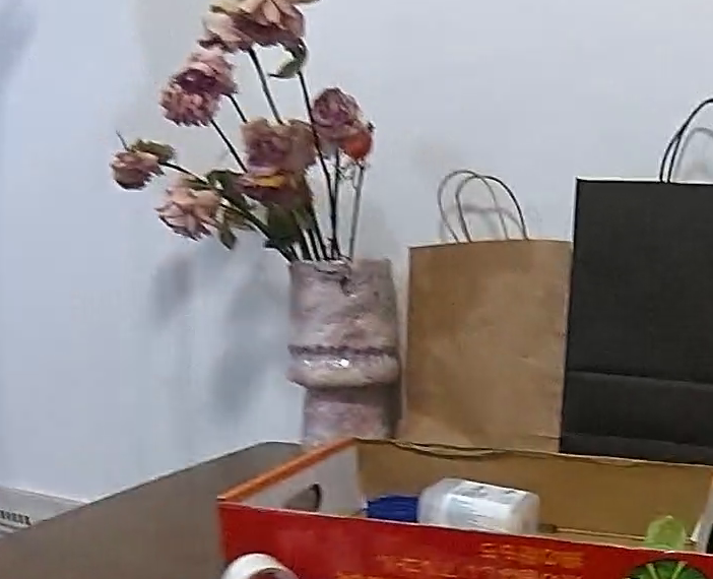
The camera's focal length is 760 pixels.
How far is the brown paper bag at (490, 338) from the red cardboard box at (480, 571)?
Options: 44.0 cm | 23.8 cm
44.0 cm
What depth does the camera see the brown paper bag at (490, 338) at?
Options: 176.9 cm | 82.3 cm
82.3 cm
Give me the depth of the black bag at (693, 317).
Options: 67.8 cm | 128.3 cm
67.8 cm
